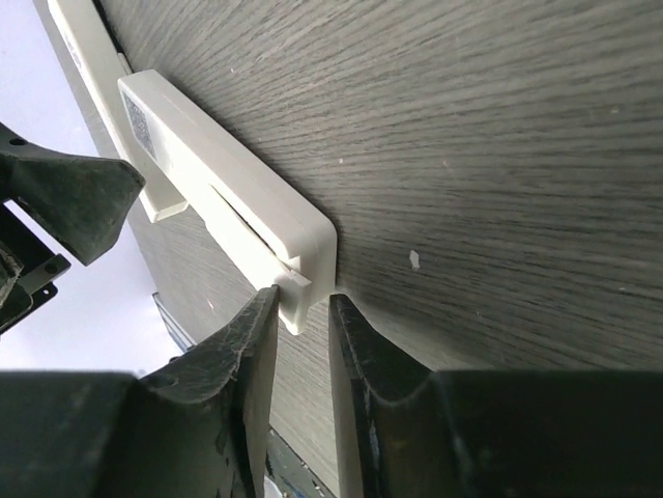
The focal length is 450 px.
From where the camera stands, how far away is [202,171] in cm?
16.3

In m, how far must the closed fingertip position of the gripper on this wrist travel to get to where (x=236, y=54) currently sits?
0.086

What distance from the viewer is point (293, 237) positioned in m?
0.135

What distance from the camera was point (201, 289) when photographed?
373 mm

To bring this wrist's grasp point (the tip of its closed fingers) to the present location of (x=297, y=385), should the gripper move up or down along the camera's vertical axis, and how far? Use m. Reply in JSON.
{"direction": "down", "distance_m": 0.059}

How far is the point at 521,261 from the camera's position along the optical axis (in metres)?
0.089

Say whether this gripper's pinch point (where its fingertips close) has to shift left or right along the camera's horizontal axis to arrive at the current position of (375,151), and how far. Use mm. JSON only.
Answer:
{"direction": "right", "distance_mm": 21}

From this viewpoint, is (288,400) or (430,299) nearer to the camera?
(430,299)

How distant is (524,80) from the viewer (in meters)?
0.073

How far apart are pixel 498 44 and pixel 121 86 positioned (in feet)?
0.635

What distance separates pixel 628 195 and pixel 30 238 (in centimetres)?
25.9

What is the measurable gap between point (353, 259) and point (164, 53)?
14.7 cm

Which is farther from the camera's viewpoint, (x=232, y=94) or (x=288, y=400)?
(x=288, y=400)

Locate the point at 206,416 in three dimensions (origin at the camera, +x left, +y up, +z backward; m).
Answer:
(0.015, -0.020, -0.052)

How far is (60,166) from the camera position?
0.615 feet

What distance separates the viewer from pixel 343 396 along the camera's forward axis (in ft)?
0.318

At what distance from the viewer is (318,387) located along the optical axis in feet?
0.727

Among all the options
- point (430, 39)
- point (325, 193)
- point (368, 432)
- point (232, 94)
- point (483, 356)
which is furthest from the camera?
point (232, 94)

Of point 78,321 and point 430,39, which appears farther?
point 78,321

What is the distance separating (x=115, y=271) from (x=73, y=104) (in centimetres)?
25.3

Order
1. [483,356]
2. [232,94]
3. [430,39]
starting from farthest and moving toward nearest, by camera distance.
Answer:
[232,94] > [483,356] > [430,39]

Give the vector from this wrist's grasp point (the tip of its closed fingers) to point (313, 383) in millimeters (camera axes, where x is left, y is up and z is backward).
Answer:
(-1, -50, -77)

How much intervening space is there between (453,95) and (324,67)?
0.041m

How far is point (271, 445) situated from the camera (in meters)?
0.371

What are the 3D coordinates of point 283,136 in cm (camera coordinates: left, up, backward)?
(1.6, 3.7, -14.7)

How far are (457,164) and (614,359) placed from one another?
1.80 inches

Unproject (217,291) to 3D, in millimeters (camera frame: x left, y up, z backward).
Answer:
(84, -31, -325)
